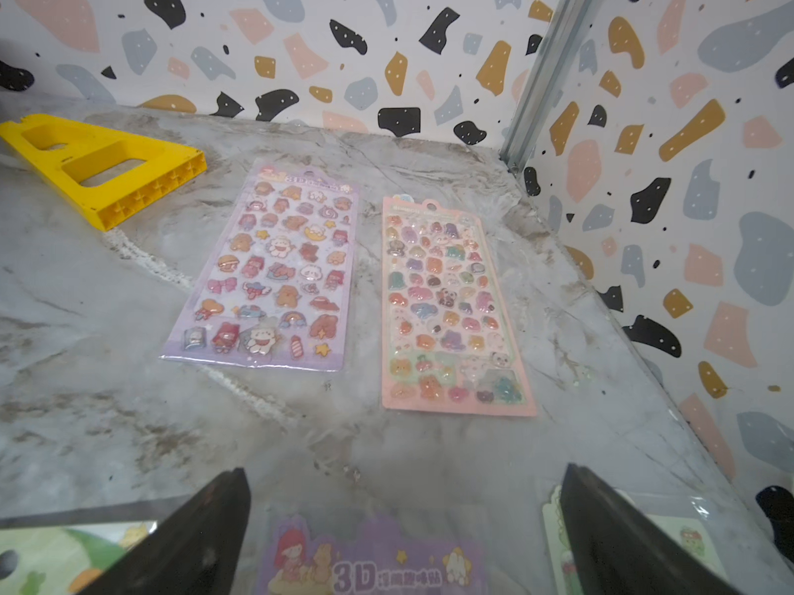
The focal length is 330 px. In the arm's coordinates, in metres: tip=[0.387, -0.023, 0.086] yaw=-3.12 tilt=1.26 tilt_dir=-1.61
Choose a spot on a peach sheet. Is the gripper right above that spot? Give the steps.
Peach sheet: at (446, 309)
Where the gripper would land: (376, 544)
Gap right in the image ~ 0.040 m
Gap up in the image ~ 0.133 m
Image right, in the arm's axes = (cos(yaw), sin(yaw)) = (cos(-3.12), sin(-3.12)) = (-1.000, -0.022)
Image up, in the arm's axes = (-sin(yaw), cos(yaw)) = (0.022, -1.000)
Move = gap right * image right + gap up * image up = 0.040 * (-1.000, -0.022) + 0.133 * (0.022, -1.000) = (-0.037, -0.134) m
Target = tip + move = (0.387, -0.023) + (-0.037, -0.134) = (0.350, -0.157) m
Distance to move = sqrt((-0.037)**2 + (-0.134)**2) = 0.139 m
Lined up (within 0.02 m)? 0.139 >= 0.02, so no
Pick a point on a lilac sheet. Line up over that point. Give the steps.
Lilac sheet: at (266, 268)
Where the gripper would land: (376, 544)
Gap right in the image ~ -0.087 m
Gap up in the image ~ 0.143 m
Image right, in the arm's axes = (cos(yaw), sin(yaw)) = (cos(-3.12), sin(-3.12)) = (-1.000, -0.022)
Image up, in the arm's axes = (-sin(yaw), cos(yaw)) = (0.022, -1.000)
Move = gap right * image right + gap up * image up = -0.087 * (-1.000, -0.022) + 0.143 * (0.022, -1.000) = (0.090, -0.141) m
Target = tip + move = (0.387, -0.023) + (0.090, -0.141) = (0.477, -0.164) m
Distance to move = sqrt(0.090**2 + (-0.141)**2) = 0.167 m
Already lined up (within 0.02 m)? 0.167 >= 0.02, so no
